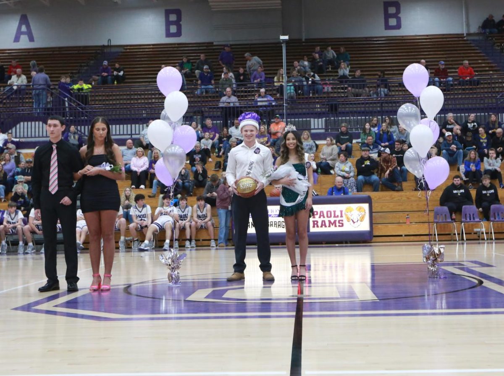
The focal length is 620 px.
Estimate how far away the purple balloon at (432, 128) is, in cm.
870.3
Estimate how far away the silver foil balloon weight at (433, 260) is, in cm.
696.1
